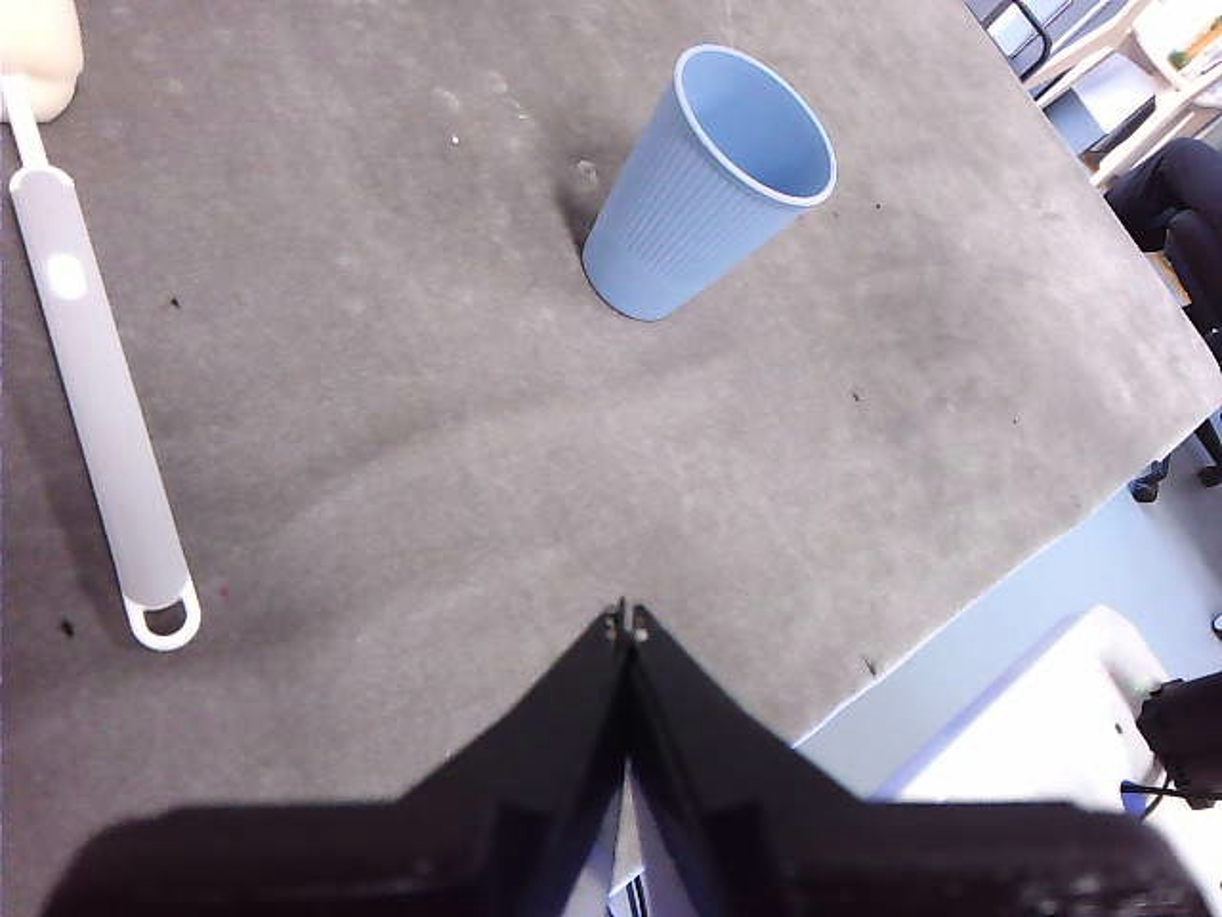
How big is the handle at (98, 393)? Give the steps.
Physical size ≈ 16.2 cm
Edges: (32, 167), (174, 647)
Apparent size = sqrt((174 - 32)^2 + (647 - 167)^2) = 501 px
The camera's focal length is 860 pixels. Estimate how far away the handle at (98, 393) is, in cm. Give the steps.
Distance = focal length * physical size / apparent size = 860 * 16.2 / 501 = 27.8 cm
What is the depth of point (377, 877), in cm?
5.2
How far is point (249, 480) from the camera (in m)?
0.295
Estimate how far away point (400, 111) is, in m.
0.409
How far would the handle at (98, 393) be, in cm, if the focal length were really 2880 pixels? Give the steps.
Distance = focal length * physical size / apparent size = 2880 * 16.2 / 501 = 93.1 cm
